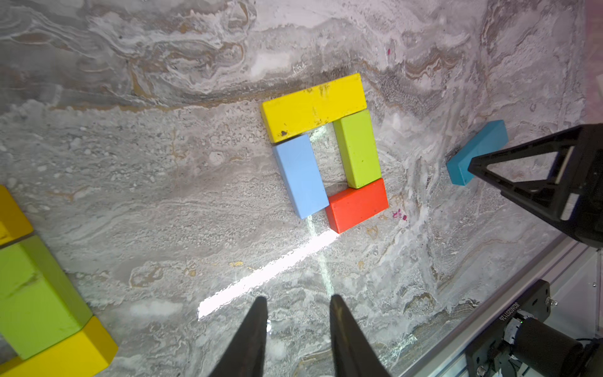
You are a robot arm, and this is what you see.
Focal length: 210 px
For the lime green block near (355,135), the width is 1.3 inches.
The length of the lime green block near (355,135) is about 2.3 inches.
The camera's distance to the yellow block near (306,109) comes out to 6.6 inches.
